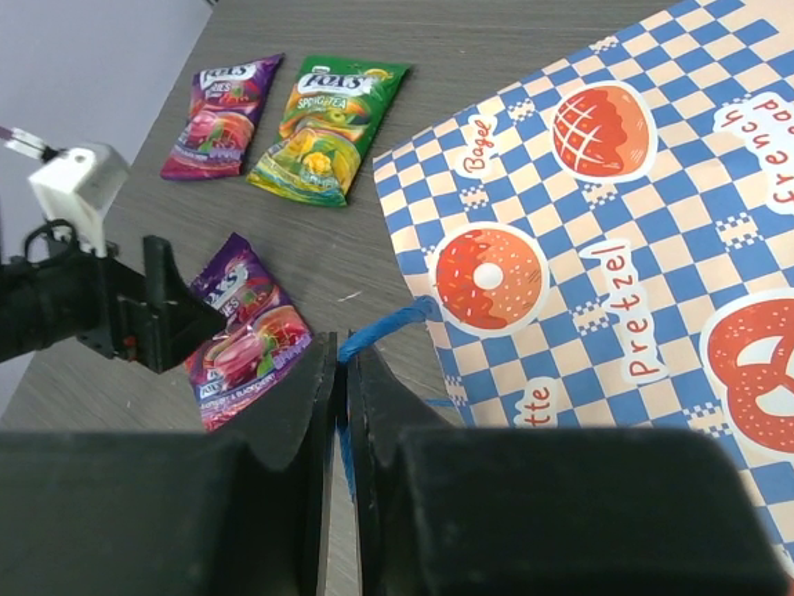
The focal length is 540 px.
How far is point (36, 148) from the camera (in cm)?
36.7
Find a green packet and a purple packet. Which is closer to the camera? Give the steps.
Green packet: at (343, 97), depth ≈ 52.6 cm
Purple packet: at (228, 94), depth ≈ 62.5 cm
Comparison: 52.6 < 62.5
Closer: green packet
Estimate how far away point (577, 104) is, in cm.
23.9
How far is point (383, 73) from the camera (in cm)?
52.8
